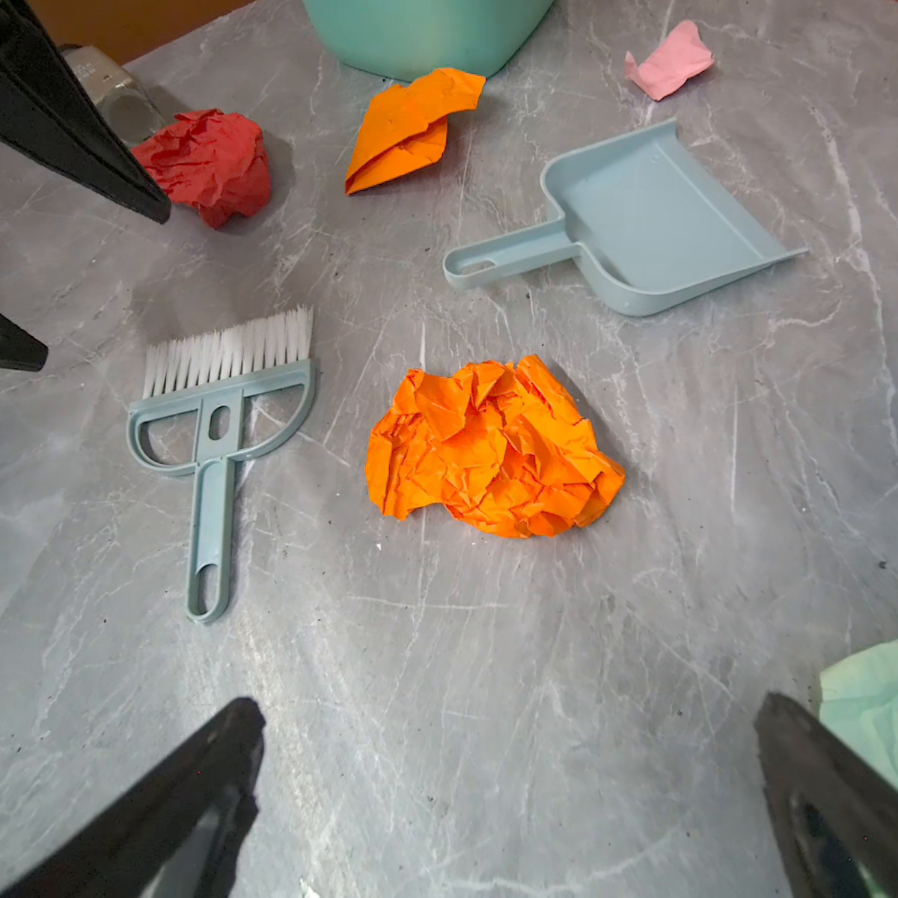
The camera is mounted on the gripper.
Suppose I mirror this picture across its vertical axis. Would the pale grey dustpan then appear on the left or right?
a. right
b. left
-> b
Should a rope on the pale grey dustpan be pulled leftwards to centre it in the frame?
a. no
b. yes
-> b
